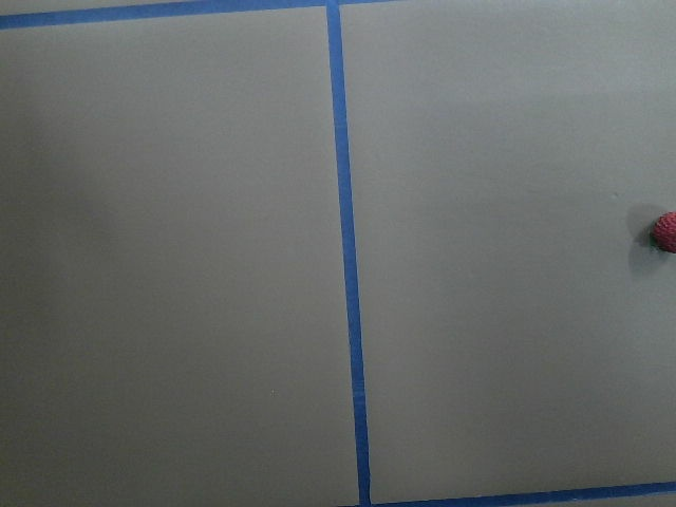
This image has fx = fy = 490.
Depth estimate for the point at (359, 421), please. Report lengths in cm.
Estimated at 38.1 cm.

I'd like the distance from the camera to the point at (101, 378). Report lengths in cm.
Close to 37.6 cm.

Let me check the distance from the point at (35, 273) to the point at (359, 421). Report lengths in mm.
My estimate is 271 mm.

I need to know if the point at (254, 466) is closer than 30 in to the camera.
yes

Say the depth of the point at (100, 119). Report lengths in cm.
That's 36.1 cm.

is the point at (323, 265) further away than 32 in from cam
no

